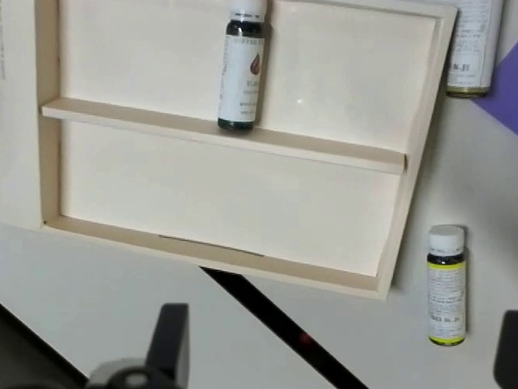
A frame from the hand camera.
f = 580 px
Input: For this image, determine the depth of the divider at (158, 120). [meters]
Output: roughly 0.385 m
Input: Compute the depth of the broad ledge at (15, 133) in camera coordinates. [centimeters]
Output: roughly 40.1 cm
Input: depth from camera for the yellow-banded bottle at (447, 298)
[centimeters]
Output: roughly 37.4 cm
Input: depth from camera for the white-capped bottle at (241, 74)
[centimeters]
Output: roughly 35.2 cm
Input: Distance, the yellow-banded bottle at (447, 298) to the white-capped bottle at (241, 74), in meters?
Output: roughly 0.193 m
